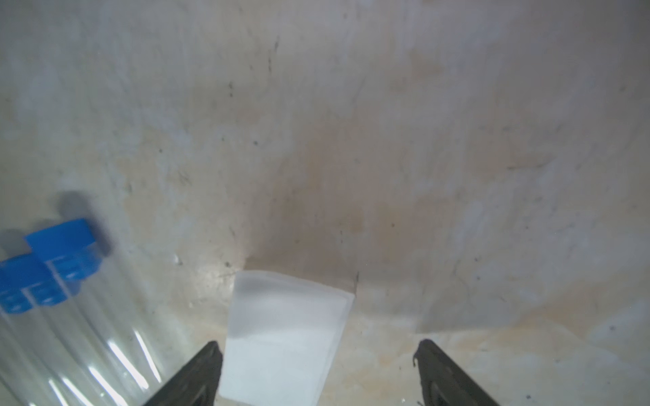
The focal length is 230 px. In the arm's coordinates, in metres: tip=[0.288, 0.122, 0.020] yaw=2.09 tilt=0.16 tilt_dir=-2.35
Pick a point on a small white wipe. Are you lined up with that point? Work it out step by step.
Small white wipe: at (285, 326)
Spot straight below the gripper: (323, 327)
Error right in the picture ≈ -0.017 m
Error up in the picture ≈ 0.000 m
Picture right, in the arm's axes = (cos(yaw), sin(yaw)) = (cos(2.09), sin(2.09)) = (-0.496, 0.868)
Picture up, in the arm's axes = (-sin(yaw), cos(yaw)) = (-0.868, -0.496)
Move = error right × picture right + error up × picture up = -0.017 × (-0.496, 0.868) + 0.000 × (-0.868, -0.496) = (0.008, -0.015) m
New position = tip + move = (0.288, 0.122) + (0.008, -0.015) = (0.296, 0.107) m
Length of the move = √(0.008² + (-0.015)²) = 0.017 m
Lined up (within 0.02 m)? 0.017 < 0.02, so yes
